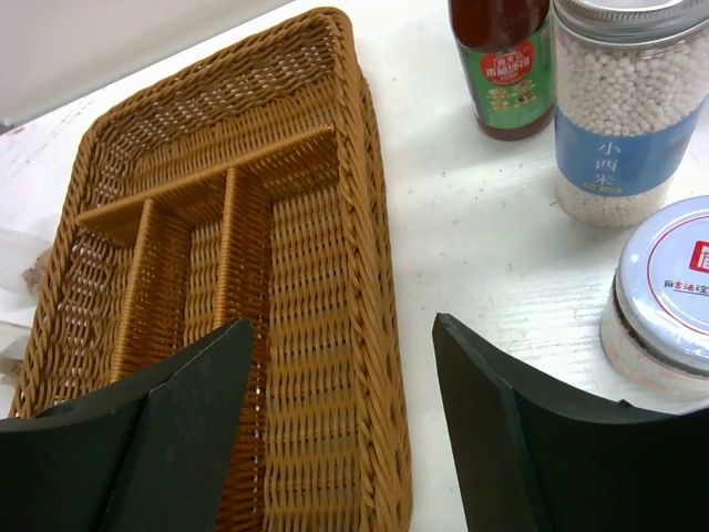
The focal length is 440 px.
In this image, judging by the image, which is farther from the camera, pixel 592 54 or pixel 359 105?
pixel 359 105

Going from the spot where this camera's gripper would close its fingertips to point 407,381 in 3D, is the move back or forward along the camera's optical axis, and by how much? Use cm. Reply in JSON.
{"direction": "forward", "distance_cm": 12.0}

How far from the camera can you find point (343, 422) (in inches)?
10.55

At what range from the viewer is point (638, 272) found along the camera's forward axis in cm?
15.3

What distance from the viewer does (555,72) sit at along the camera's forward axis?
18.3cm

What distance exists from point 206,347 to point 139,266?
0.811 feet

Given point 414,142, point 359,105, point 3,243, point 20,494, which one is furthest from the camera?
point 3,243

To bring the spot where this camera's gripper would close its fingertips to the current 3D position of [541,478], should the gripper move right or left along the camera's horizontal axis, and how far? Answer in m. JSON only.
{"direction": "right", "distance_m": 0.033}

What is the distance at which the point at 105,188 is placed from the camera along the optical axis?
1.378 ft

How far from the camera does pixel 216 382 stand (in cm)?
11.1

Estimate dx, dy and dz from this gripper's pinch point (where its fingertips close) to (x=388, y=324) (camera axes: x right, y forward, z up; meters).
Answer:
(0.024, 0.117, -0.014)

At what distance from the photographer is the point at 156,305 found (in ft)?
1.092

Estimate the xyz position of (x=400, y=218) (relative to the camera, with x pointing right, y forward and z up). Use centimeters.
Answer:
(3.2, 31.4, 3.7)

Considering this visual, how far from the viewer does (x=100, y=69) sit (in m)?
0.609

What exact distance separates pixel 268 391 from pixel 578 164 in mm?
230

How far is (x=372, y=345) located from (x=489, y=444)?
0.132 meters

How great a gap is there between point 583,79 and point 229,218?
0.224m

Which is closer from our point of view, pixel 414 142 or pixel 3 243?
pixel 414 142

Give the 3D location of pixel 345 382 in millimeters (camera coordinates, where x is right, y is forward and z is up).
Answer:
(-7, 276, -71)

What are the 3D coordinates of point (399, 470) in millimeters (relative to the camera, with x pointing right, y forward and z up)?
(22, 219, -101)

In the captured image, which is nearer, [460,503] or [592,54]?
[592,54]

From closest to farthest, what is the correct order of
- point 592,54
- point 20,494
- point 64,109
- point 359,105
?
1. point 20,494
2. point 592,54
3. point 359,105
4. point 64,109

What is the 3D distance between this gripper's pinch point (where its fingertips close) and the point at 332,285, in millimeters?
157

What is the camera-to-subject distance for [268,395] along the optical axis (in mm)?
293

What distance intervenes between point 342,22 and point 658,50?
9.46 inches

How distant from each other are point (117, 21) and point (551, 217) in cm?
57.4

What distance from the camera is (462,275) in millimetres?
279
